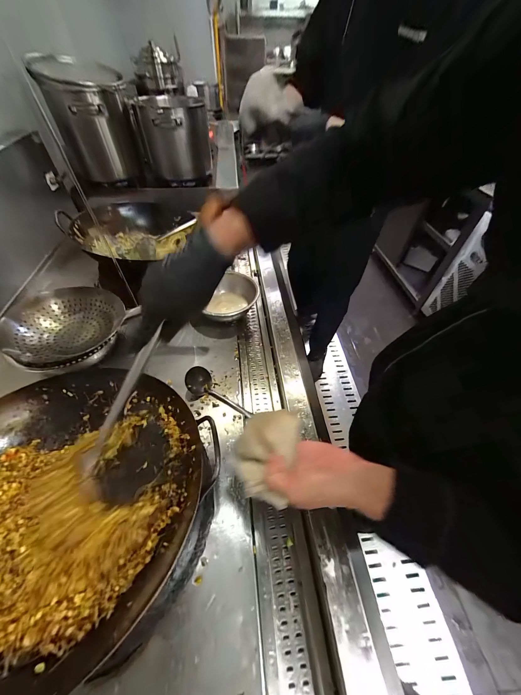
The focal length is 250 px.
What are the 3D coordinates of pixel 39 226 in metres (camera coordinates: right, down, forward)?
(-0.925, -0.505, 1.051)

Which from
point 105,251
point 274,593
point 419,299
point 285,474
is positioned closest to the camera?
point 285,474

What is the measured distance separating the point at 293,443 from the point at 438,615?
552 millimetres

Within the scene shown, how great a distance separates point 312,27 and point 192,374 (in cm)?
110.6

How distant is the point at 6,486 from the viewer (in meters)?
0.38

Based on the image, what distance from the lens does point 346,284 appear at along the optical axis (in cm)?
114.2

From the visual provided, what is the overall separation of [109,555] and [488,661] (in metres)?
1.34

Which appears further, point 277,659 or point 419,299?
point 419,299

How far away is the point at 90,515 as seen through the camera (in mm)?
338

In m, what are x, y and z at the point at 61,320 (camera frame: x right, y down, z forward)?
(-0.524, -0.072, 0.663)

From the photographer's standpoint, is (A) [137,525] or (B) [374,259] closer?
(A) [137,525]

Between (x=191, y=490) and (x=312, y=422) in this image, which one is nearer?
(x=191, y=490)

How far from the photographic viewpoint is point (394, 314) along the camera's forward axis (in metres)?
1.91

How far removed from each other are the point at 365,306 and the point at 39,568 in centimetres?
205.2

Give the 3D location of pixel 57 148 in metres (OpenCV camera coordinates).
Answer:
(-0.719, -0.706, 0.892)

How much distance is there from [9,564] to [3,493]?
10.1 centimetres

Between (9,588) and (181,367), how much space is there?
0.44m

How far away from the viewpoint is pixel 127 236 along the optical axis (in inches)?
36.08

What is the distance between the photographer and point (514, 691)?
776 millimetres

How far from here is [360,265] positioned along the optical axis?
1055 mm

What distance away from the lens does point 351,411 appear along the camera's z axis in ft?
4.51

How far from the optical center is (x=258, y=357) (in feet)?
2.40

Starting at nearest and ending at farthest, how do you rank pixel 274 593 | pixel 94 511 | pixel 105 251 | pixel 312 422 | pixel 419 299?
pixel 94 511, pixel 274 593, pixel 312 422, pixel 105 251, pixel 419 299
